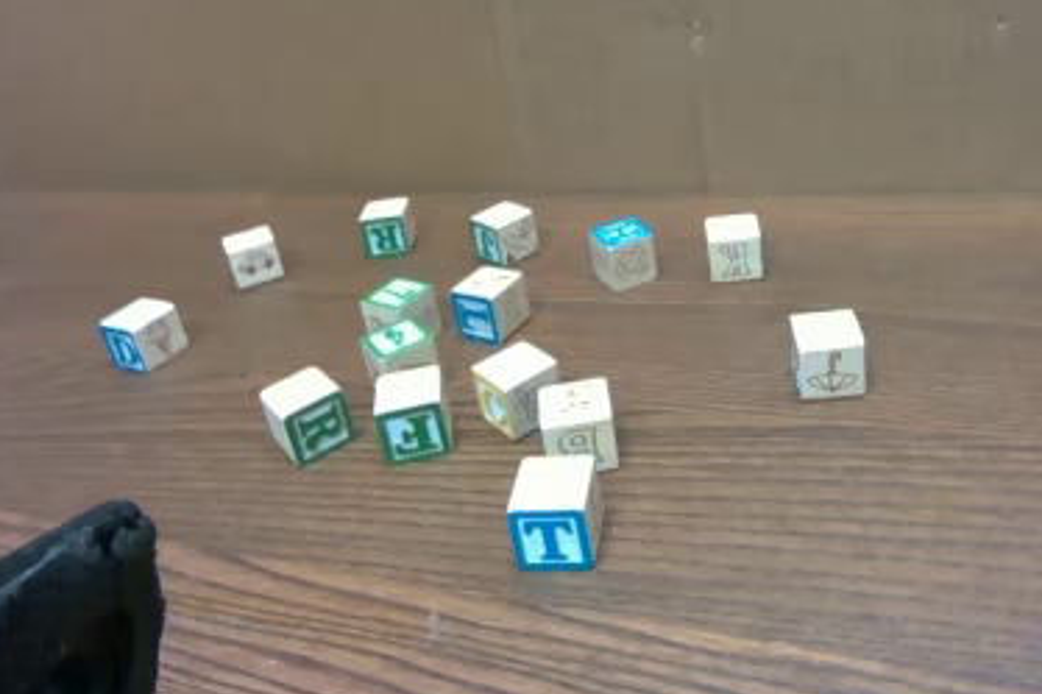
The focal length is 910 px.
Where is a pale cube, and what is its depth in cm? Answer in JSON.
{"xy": [823, 333], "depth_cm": 41.1}
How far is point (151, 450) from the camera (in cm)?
44.4
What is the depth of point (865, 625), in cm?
30.3
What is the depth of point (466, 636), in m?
0.320
